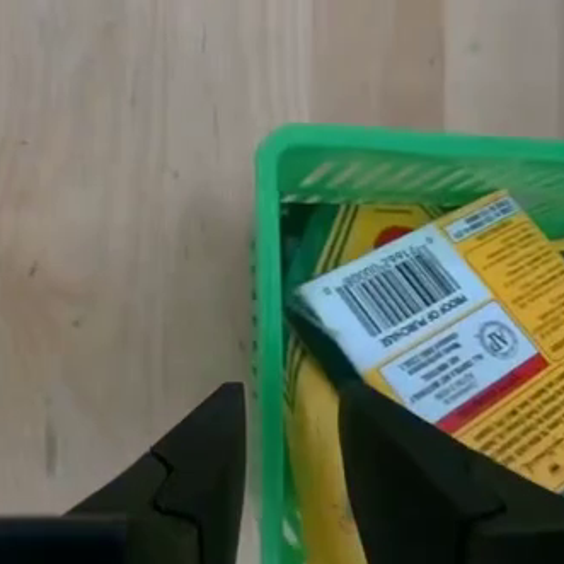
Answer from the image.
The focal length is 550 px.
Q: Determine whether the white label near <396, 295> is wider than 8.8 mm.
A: yes
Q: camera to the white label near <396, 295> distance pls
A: approx. 0.119 m
